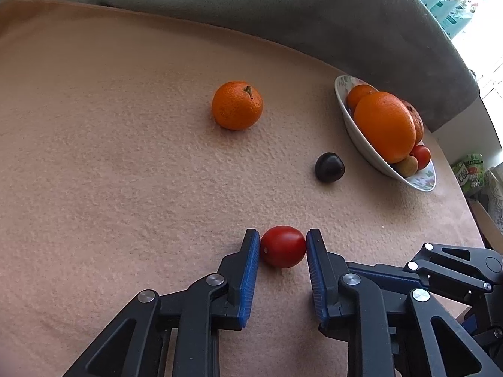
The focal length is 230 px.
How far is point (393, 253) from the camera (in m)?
0.178
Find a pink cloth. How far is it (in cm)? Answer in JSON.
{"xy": [118, 188], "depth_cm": 9.9}
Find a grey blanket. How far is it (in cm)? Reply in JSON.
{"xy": [344, 11], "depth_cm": 21.2}
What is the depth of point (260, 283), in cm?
11.3
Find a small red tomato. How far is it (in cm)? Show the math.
Pixel: (282, 242)
Endpoints: (282, 225), (282, 268)
Size in the image = 268 - 225 = 43 px
Real size ≈ 2.3 cm
Depth = focal length · real size / size in the image = 230 · 2.3 / 43 = 12.3 cm
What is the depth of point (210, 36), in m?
0.210
